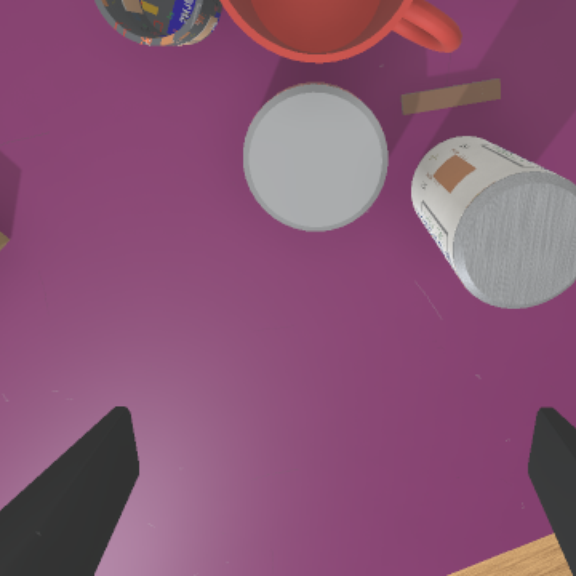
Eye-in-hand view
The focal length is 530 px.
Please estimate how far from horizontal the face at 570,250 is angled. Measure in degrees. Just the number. 0
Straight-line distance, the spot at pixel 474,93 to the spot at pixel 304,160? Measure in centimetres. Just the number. 11.3
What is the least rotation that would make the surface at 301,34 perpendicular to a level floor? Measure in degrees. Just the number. 90
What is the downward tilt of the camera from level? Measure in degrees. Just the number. 66
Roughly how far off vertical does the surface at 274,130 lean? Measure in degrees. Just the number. 90
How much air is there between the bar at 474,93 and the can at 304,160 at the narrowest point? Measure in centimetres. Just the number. 1.7
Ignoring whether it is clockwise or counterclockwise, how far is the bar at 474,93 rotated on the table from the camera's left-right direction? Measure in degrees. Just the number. 11
